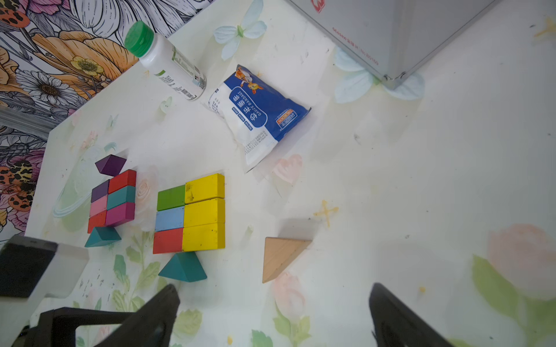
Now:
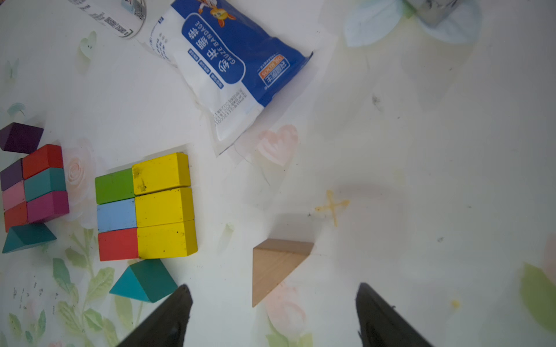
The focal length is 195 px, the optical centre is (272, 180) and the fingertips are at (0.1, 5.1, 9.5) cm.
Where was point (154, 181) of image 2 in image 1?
[199, 193]
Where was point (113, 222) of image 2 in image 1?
[166, 223]
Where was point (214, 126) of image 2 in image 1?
[244, 154]
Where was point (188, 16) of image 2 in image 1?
[233, 88]
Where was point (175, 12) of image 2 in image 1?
[226, 86]
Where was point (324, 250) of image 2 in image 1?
[320, 246]
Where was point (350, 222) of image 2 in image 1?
[339, 224]
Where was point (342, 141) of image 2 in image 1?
[333, 165]
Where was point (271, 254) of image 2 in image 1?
[278, 241]
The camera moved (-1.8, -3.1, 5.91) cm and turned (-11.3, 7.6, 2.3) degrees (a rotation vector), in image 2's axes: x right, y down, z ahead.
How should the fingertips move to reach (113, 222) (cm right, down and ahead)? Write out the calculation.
In image 1: (166, 223)
Lens distortion: small
Corrected for the turn = (166, 223) rotated by (11.3, -7.6, -2.3) degrees = (134, 191)
Parallax in y = 191 - 222 = -31 px
Pixels from centre = 191 - 180 = 11 px
Depth = (focal length · move down - pixels from centre · move ahead) / parallax = (195 · (-3.1) - 11 · 5.91) / (-31) = (-604.5 - 65.01) / (-31) = -669.51 / (-31) = 21.6 cm
Right of the camera ≈ -17.8 cm
Down from the camera ≈ 4.2 cm
Offset = (right, down, depth) - fingertips = (-17.8, 4.2, 21.6) - (0.1, 5.1, 9.5) = (-17.9, -0.9, 12.1) cm
Between the fingers? no
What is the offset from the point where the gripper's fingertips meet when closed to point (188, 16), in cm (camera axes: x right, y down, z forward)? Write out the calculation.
In image 1: (233, 88)
Lens distortion: small
Corrected for the turn = (233, 88) rotated by (11.3, -7.6, -2.3) degrees = (193, 33)
Parallax in y = 33 - 16 = 17 px
Pixels from centre = 33 - 180 = -147 px
Depth = (focal length · move down - pixels from centre · move ahead) / parallax = (195 · (-3.1) - (-147) · 5.91) / 17 = (-604.5 - (-868.77)) / 17 = 264.27 / 17 = 15.5 cm
Right of the camera ≈ -6.8 cm
Down from the camera ≈ -12.2 cm
Offset = (right, down, depth) - fingertips = (-6.8, -12.2, 15.5) - (0.1, 5.1, 9.5) = (-6.9, -17.3, 6.0) cm
Between the fingers? no
